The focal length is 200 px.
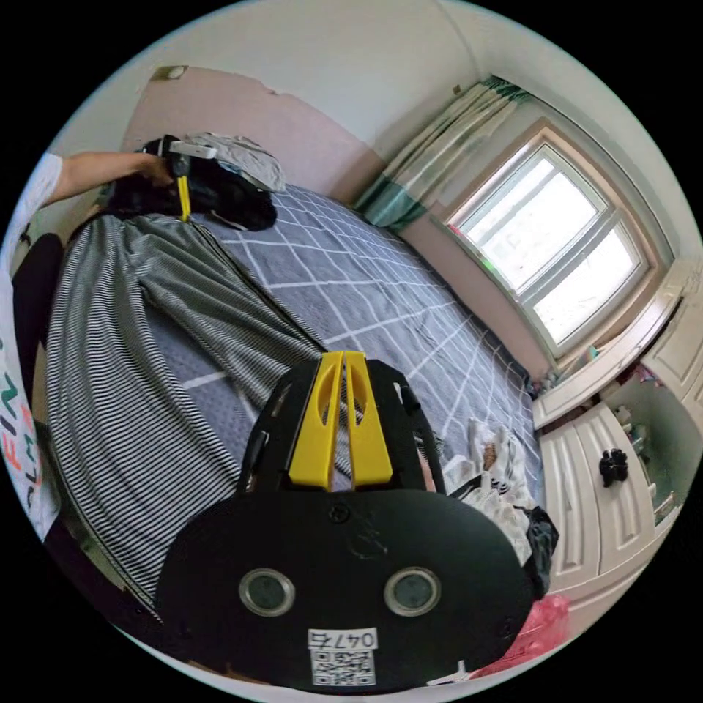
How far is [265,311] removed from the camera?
329 mm

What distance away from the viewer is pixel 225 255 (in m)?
0.350

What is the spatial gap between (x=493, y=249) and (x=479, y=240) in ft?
0.481

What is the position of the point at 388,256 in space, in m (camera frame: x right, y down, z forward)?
(0.188, -0.534, 1.022)

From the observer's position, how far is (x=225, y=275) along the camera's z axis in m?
0.323

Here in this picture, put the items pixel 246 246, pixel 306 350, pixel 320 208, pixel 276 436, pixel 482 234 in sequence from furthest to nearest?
pixel 482 234, pixel 320 208, pixel 246 246, pixel 306 350, pixel 276 436

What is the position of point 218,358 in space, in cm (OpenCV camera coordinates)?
(-18.9, 0.3, 25.1)

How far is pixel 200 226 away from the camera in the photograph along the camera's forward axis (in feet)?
1.128

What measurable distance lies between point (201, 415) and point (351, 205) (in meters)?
1.692

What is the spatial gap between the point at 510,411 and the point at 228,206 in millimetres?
1380

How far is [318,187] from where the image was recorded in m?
1.098

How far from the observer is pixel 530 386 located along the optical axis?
1148 mm

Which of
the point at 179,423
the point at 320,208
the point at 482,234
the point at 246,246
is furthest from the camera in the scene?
the point at 482,234

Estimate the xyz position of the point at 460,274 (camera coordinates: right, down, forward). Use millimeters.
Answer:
(777, -594, 1310)

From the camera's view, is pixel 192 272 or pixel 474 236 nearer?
pixel 192 272

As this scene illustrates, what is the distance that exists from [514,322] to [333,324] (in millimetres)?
1417

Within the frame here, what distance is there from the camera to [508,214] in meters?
1.168

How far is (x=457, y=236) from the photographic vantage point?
1.217 metres

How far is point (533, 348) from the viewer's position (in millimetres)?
1154

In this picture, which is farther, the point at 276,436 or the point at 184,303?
the point at 184,303

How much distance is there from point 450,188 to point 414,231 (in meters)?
0.457

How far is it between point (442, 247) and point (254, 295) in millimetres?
1464

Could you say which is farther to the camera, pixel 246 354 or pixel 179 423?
pixel 246 354
